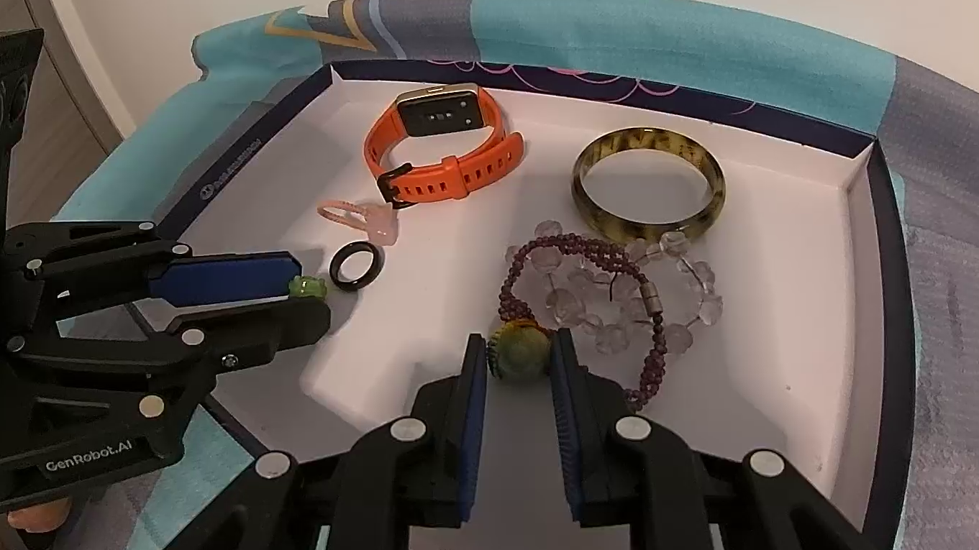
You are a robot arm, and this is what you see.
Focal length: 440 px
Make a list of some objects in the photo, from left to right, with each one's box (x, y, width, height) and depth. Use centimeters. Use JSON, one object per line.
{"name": "pink hair clip", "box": [317, 200, 81, 47], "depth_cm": 17.7}
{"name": "orange smart watch", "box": [364, 84, 160, 125], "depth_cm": 20.6}
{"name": "dark red beaded bracelet", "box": [498, 234, 169, 178], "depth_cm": 14.0}
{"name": "green bangle bracelet", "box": [571, 127, 155, 117], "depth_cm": 15.1}

